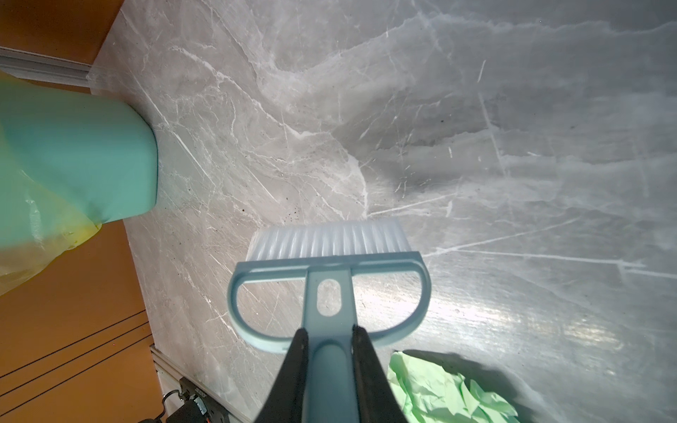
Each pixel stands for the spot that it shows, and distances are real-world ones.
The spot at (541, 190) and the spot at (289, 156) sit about 20.4cm from each other.
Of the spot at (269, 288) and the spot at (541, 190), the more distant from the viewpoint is the spot at (269, 288).
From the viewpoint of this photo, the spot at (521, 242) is 14.9cm away.
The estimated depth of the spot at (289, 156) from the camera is 25.0cm.
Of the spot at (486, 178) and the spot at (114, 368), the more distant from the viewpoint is the spot at (114, 368).
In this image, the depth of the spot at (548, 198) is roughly 13.8cm.
